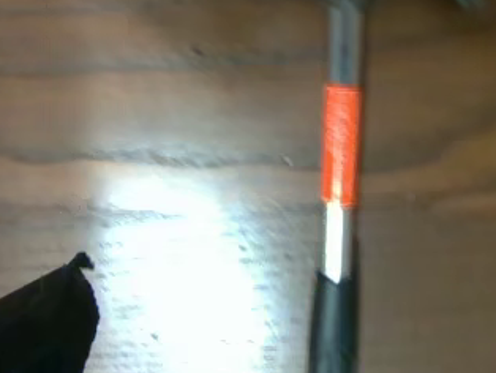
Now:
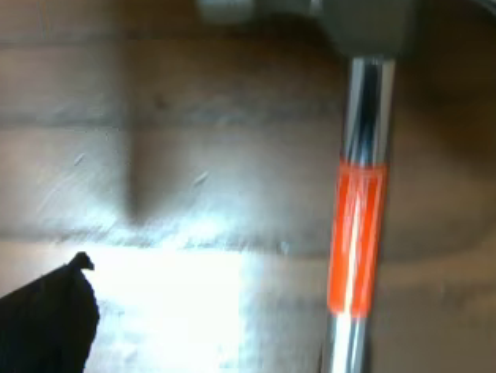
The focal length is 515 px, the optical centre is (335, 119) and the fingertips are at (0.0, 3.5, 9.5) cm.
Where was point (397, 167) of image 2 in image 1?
[371, 96]
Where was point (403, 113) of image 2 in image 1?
[372, 53]
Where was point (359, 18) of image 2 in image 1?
out of view
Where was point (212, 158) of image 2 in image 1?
[234, 93]
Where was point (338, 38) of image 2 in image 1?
out of view
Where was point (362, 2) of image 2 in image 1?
out of view
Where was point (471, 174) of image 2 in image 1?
[427, 102]
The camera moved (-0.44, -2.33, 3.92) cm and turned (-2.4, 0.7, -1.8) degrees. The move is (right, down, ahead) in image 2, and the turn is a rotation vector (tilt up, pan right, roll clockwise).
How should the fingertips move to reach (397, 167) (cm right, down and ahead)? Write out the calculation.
Same point in image 1: (371, 96)
Lens distortion: small
Corrected for the turn = (371, 96) rotated by (2.4, -0.7, 1.8) degrees = (366, 75)
Disparity in y = 75 - 167 = -92 px
Pixels from centre = 75 - 119 = -44 px
Depth = (focal length * move down - pixels from centre * move ahead) / disparity = (515 * (-2.33) - (-44) * 3.92) / (-92) = (-1199.95 - (-172.48)) / (-92) = -1027.47 / (-92) = 11.2 cm
Right of the camera = (x - centre x) * depth / focal length = (397 - 335) * 11.2 / 515 = 1.3 cm
Down from the camera = (y - centre y) * depth / focal length = (167 - 119) * 11.2 / 515 = 1.0 cm
Offset = (right, down, depth) - fingertips = (1.3, 1.0, 11.2) - (0.0, 3.5, 9.5) = (1.3, -2.5, 1.7) cm
Between the fingers? no
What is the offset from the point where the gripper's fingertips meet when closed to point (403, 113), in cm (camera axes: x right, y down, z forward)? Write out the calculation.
Same point in image 1: (372, 53)
Lens distortion: small
Corrected for the turn = (372, 53) rotated by (2.4, -0.7, 1.8) degrees = (368, 32)
Disparity in y = 32 - 113 = -81 px
Pixels from centre = 32 - 119 = -87 px
Depth = (focal length * move down - pixels from centre * move ahead) / disparity = (515 * (-2.33) - (-87) * 3.92) / (-81) = (-1199.95 - (-341.04)) / (-81) = -858.91 / (-81) = 10.6 cm
Right of the camera = (x - centre x) * depth / focal length = (403 - 335) * 10.6 / 515 = 1.4 cm
Down from the camera = (y - centre y) * depth / focal length = (113 - 119) * 10.6 / 515 = -0.1 cm
Offset = (right, down, depth) - fingertips = (1.4, -0.1, 10.6) - (0.0, 3.5, 9.5) = (1.4, -3.6, 1.1) cm
Between the fingers? no
